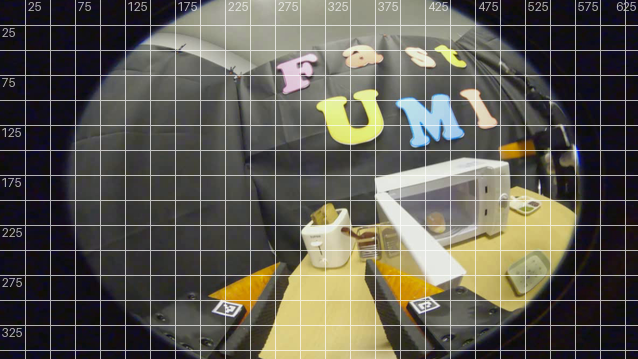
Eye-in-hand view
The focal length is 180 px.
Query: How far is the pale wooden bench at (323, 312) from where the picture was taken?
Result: 29.2 centimeters.
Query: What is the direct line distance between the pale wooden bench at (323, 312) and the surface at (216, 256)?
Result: 52.7 centimeters.
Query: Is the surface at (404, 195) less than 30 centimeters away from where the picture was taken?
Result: No.
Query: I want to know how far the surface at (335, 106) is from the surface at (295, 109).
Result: 23.0 centimeters.
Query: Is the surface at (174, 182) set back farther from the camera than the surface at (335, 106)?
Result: No.
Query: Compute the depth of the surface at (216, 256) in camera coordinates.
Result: 56.9 centimeters.
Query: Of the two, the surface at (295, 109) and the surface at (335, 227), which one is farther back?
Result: The surface at (295, 109).
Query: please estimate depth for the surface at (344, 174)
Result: 82.0 centimeters.
